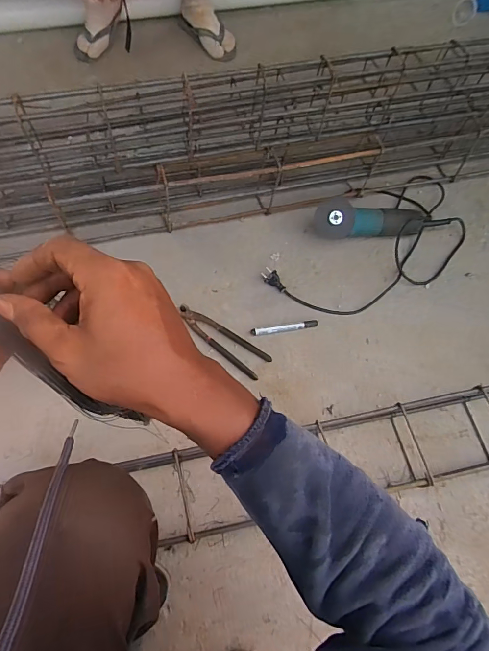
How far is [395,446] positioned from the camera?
736 millimetres

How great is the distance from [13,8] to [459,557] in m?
1.854

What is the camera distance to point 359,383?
2.579 ft

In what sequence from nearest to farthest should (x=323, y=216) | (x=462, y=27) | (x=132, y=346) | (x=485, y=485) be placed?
(x=132, y=346) → (x=485, y=485) → (x=323, y=216) → (x=462, y=27)

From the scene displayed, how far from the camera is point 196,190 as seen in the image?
96.5 cm

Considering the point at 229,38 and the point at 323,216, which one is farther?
the point at 229,38

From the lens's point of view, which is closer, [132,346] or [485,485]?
[132,346]

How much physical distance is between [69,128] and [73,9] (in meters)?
0.777

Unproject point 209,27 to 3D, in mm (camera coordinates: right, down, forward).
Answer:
(-114, -951, 1270)

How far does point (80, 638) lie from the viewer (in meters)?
0.257

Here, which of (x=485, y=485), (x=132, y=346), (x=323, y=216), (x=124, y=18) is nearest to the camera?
(x=132, y=346)

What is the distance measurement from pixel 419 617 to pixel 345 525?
6.6cm

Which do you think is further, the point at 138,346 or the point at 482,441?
the point at 482,441

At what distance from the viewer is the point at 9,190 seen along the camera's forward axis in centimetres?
78.7

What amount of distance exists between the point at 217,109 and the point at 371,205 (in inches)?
18.02

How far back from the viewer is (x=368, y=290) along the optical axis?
886mm

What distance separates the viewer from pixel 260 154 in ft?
2.926

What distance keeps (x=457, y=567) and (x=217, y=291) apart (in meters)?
0.682

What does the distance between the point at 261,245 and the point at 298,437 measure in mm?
721

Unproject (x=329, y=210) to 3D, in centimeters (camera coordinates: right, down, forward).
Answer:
(18.9, -25.8, 88.9)

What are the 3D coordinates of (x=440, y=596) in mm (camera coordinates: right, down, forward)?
(122, 171, 241)

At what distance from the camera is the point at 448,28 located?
4.533ft

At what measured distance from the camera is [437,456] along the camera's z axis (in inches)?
29.60
